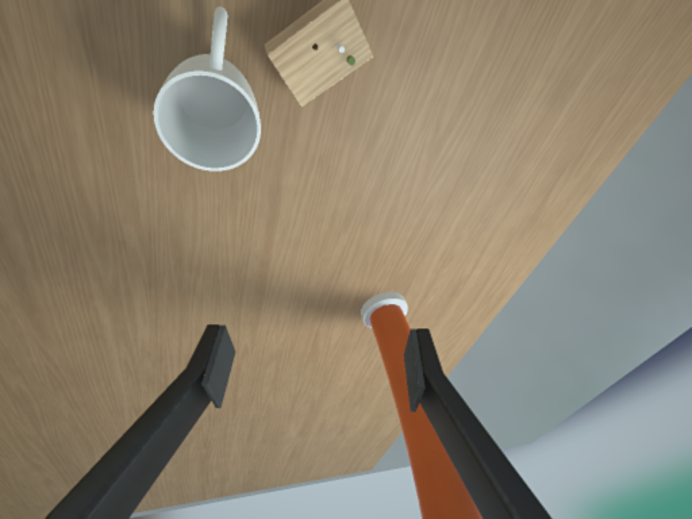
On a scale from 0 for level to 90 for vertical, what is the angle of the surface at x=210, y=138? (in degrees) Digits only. 83
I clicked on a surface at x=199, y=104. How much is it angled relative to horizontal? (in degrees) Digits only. 0
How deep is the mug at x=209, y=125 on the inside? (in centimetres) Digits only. 8.0
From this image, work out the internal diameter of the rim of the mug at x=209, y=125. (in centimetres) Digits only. 8.1
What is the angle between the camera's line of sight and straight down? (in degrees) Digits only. 45
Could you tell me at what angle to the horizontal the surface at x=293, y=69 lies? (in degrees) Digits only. 0
